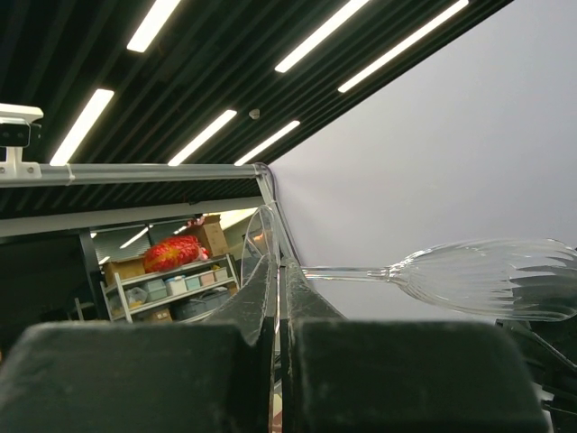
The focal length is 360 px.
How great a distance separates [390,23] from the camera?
8.694 ft

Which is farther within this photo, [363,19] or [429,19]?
[429,19]

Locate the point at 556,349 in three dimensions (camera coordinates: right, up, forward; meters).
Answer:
(0.215, -0.101, 0.276)

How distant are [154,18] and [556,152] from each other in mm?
1828

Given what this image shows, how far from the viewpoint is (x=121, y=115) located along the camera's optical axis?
244.7cm

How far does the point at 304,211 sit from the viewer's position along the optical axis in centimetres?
97.5

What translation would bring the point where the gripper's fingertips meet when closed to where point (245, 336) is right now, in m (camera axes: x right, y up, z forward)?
(-0.002, 0.004, -0.108)

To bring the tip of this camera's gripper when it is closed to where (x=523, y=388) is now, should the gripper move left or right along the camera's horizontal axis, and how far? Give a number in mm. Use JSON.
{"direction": "right", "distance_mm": 23}

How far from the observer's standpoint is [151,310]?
360.0 cm

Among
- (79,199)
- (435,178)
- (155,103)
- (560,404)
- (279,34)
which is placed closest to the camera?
(560,404)

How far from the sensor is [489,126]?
66.8 cm

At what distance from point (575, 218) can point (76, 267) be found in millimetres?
4018

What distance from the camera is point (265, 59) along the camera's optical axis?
8.183 ft

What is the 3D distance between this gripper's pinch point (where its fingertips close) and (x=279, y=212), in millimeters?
881

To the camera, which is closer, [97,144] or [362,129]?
[362,129]

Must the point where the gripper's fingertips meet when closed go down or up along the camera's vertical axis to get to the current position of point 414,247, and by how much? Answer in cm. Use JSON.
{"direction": "down", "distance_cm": 4.3}

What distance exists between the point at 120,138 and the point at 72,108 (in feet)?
1.608

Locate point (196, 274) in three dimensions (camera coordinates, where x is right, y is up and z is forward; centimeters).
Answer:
(-95.5, -59.5, 389.7)

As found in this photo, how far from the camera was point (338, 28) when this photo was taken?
248.8cm

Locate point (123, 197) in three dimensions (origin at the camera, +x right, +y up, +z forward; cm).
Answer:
(-166.7, 24.4, 365.8)

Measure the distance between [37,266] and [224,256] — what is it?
1854mm

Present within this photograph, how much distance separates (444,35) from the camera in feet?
9.931

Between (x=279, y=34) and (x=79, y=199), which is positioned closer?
(x=279, y=34)

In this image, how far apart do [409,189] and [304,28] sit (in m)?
1.976

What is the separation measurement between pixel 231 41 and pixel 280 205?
1611 millimetres

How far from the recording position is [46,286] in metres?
3.410

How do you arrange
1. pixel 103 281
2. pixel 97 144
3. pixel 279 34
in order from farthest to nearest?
pixel 103 281 > pixel 97 144 > pixel 279 34
